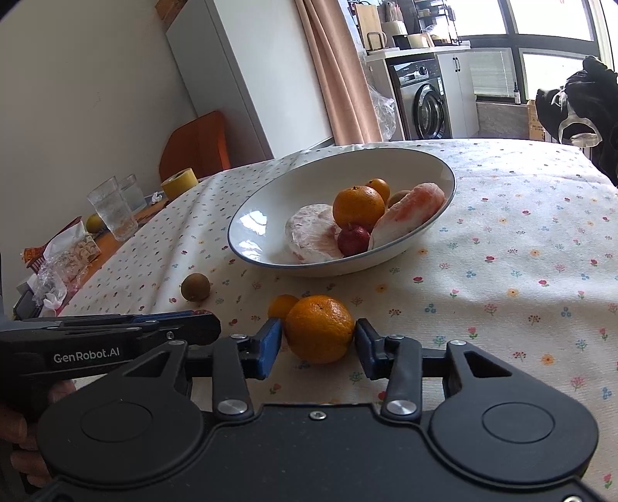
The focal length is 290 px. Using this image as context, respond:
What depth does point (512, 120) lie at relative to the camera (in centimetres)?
188.4

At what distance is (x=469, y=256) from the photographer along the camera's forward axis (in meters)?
0.189

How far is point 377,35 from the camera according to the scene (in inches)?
51.52

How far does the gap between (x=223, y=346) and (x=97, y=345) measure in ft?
0.213

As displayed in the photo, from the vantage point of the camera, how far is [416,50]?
1.346 m

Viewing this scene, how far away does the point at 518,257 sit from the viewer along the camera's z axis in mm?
168

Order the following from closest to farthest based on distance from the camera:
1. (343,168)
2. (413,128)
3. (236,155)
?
(343,168)
(236,155)
(413,128)

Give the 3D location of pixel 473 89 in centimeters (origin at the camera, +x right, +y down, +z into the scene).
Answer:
(140.6, -149.1, 199.5)

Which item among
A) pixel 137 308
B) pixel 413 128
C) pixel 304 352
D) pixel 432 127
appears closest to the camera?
pixel 304 352

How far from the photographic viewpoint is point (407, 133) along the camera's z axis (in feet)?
4.982

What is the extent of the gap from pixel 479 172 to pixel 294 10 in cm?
113.8

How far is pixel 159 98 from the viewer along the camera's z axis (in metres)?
1.114

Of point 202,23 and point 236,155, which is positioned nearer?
point 202,23

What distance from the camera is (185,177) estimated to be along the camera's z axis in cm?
55.6

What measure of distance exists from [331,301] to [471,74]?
112.88 inches

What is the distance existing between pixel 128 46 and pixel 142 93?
29.4 cm

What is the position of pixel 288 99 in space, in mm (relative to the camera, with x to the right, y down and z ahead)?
(-112, -607, 1008)

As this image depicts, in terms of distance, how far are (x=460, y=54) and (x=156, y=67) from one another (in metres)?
2.214

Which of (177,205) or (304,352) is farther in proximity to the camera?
(177,205)

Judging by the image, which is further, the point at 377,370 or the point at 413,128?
the point at 413,128

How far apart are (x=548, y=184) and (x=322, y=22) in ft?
3.856

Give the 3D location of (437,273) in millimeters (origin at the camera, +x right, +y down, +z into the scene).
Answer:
(83, 13, 187)

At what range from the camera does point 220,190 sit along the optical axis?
19.59 inches
